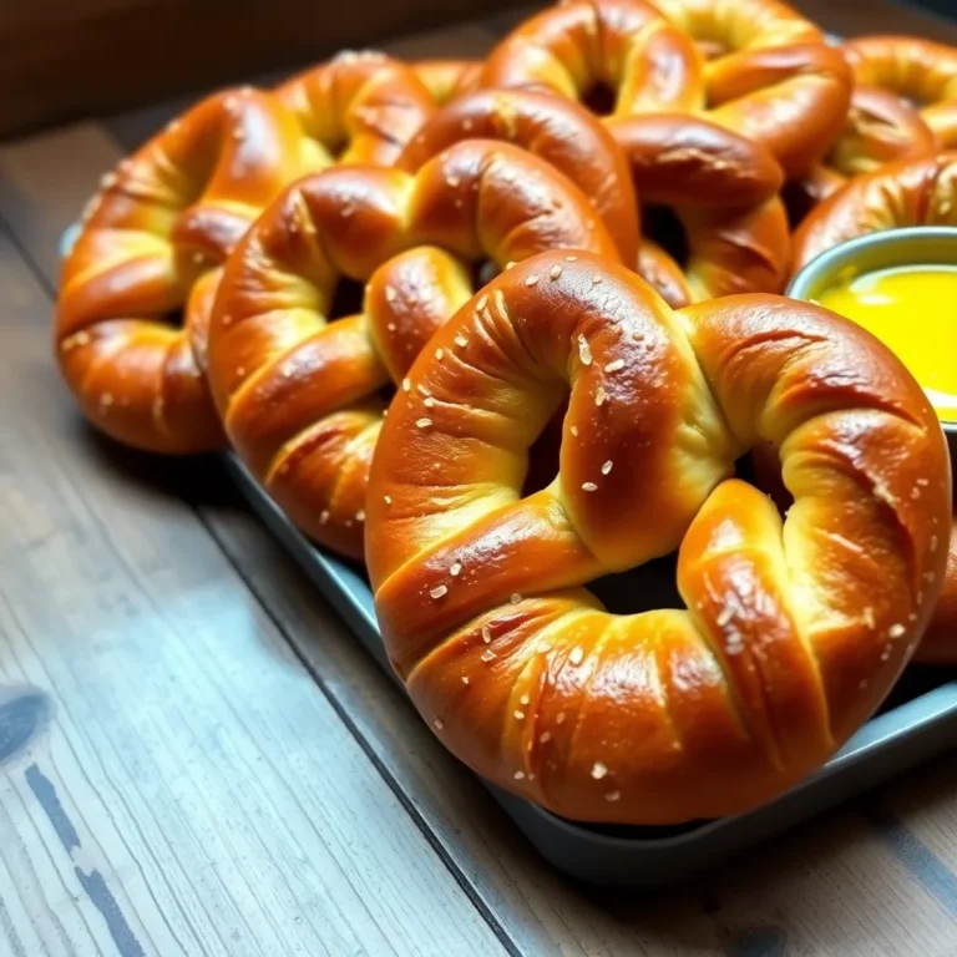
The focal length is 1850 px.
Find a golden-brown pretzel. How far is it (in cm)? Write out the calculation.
Position in the image: (636, 507)
Endpoints: (371, 557), (945, 522)
Apparent size = sqrt((945 - 371)^2 + (557 - 522)^2) = 575 px
Real size: about 12.4 cm
Depth = focal length * real size / apparent size = 1850 * 12.4 / 575 = 39.9 cm
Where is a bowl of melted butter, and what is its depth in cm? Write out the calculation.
Position in the image: (897, 302)
Endpoints: (850, 239), (955, 456)
Apparent size = sqrt((955 - 850)^2 + (456 - 239)^2) = 241 px
Real size: about 6.1 cm
Depth = focal length * real size / apparent size = 1850 * 6.1 / 241 = 46.8 cm
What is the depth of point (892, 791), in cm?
43.1
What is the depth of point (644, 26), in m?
0.536
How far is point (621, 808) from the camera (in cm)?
38.4
